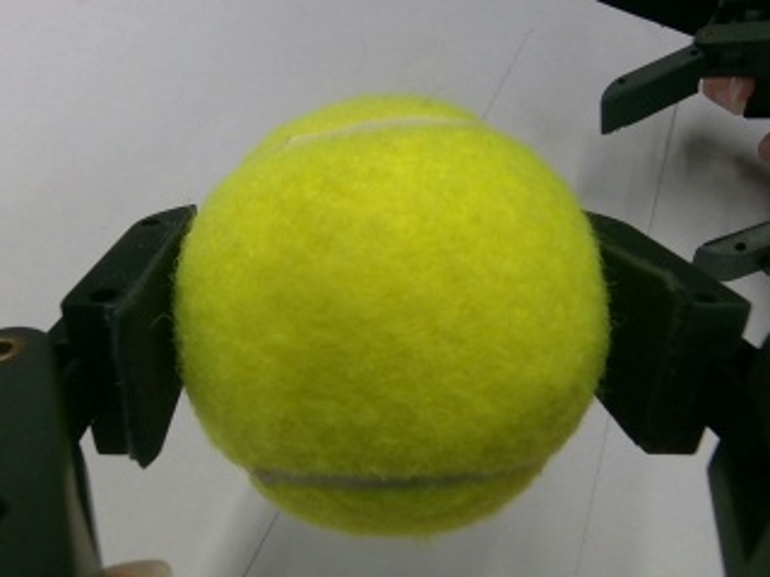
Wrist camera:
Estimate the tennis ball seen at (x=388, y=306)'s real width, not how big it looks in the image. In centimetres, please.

6.5

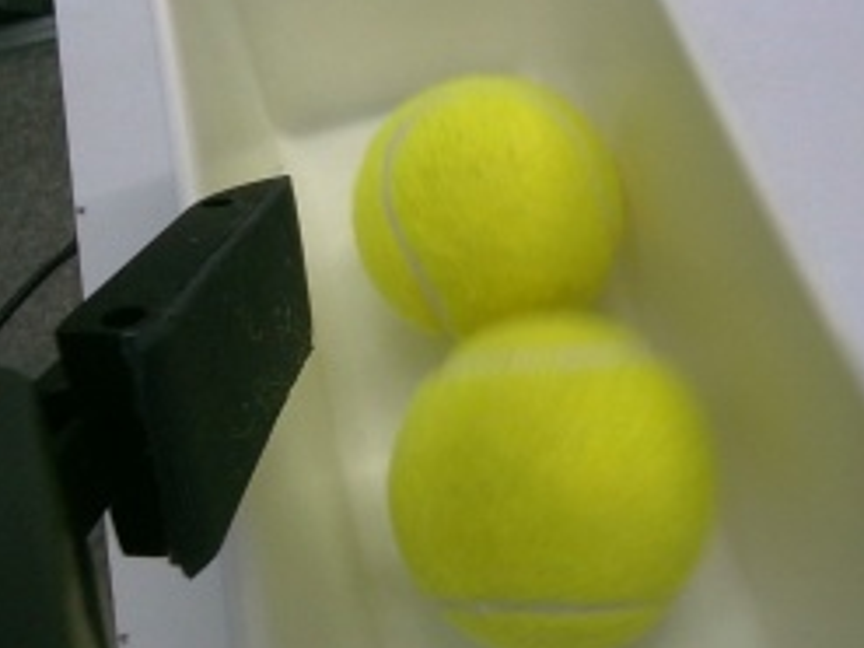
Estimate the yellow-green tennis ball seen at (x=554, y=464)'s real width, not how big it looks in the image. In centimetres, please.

6.5

